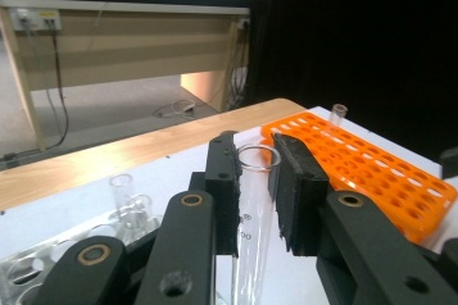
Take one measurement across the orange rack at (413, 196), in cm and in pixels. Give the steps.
Actual size ≈ 24.6 cm
Opposite edges: (288, 116), (441, 220)
Size in the image = sqrt((441 - 288)^2 + (220 - 116)^2) = 185 px
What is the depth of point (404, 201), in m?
0.32
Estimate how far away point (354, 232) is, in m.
0.06
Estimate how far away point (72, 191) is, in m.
0.33
